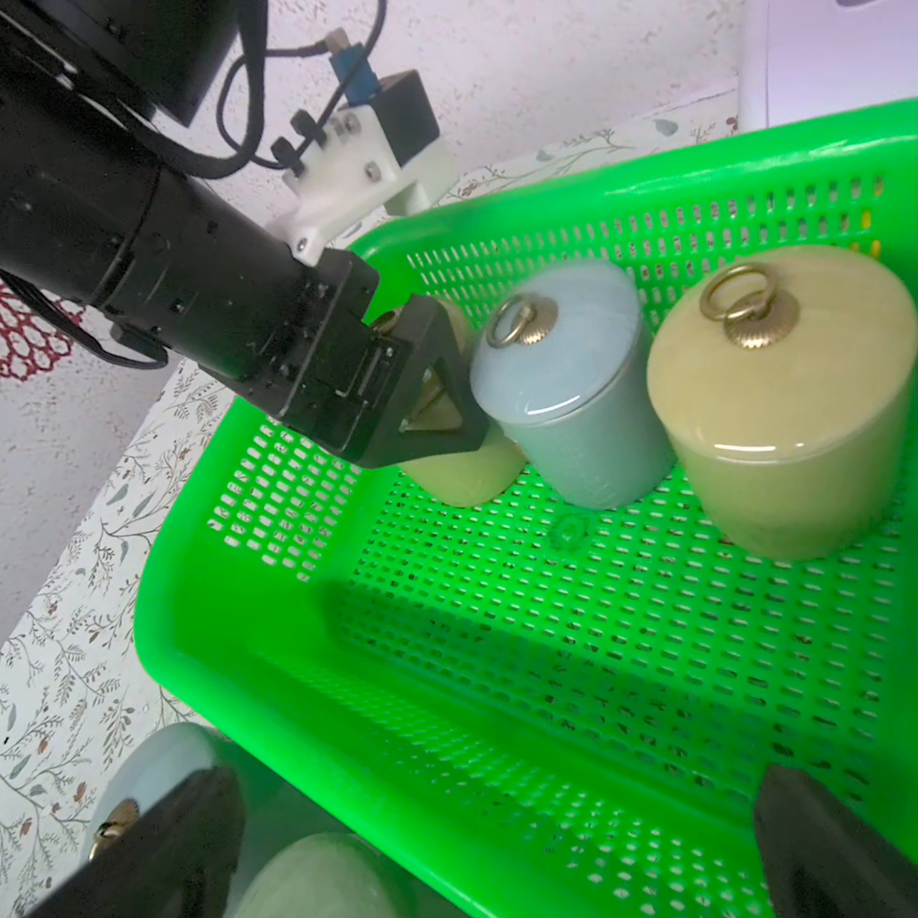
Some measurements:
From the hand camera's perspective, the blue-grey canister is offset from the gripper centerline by three centimetres up.
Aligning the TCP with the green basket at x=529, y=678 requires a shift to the right.
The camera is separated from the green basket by twenty-seven centimetres.
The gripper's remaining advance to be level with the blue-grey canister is sixteen centimetres.
